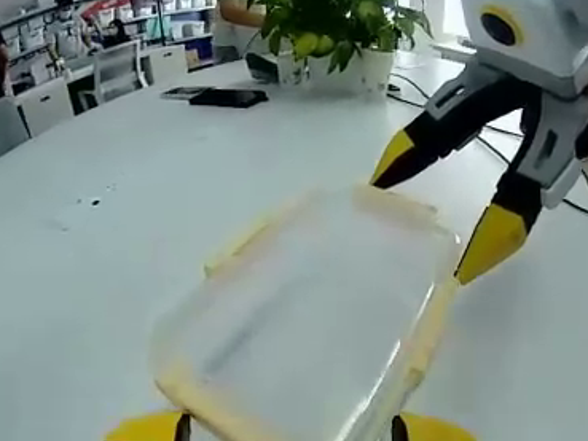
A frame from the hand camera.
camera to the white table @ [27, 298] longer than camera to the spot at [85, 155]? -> No.
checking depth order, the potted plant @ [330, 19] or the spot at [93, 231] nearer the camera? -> The spot at [93, 231].
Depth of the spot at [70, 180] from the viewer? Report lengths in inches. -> 17.0 inches.
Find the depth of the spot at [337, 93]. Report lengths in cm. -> 71.5 centimeters.
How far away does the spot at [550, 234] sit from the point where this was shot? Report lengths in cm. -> 31.0 centimeters.
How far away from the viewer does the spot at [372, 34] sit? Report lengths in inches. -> 24.6 inches.
